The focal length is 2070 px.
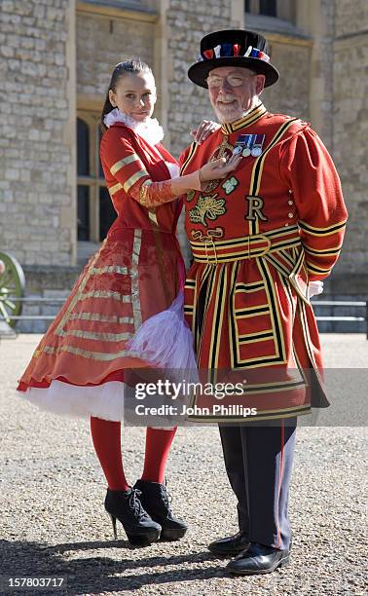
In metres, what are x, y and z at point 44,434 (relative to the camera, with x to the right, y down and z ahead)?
(-0.71, 0.70, 10.51)

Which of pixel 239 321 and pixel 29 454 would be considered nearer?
pixel 239 321

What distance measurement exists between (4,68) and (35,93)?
0.67m

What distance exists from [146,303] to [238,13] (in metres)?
24.7

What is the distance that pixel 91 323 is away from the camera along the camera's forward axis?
6.10m

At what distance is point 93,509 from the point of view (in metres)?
7.08

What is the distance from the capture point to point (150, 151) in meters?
6.52

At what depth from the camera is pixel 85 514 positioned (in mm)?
6930

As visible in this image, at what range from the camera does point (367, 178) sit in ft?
107

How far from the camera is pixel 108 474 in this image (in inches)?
246

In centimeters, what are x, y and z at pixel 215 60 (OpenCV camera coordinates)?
(9, -67, 586)

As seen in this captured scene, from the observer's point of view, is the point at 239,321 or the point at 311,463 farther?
the point at 311,463

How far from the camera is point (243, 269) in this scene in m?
5.80

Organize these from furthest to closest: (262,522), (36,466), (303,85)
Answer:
(303,85) > (36,466) > (262,522)

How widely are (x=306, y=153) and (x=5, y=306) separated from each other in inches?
804

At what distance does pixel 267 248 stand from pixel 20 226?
20.8m

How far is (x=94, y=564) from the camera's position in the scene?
5801 mm

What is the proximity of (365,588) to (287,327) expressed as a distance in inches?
30.7

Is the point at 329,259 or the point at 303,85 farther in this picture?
the point at 303,85

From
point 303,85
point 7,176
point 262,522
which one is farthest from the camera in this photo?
point 303,85

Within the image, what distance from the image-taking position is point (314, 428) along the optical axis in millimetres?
10969

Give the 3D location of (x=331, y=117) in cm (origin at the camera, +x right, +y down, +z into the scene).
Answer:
(238, -291, 3331)

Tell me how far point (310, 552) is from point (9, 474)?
2528 mm
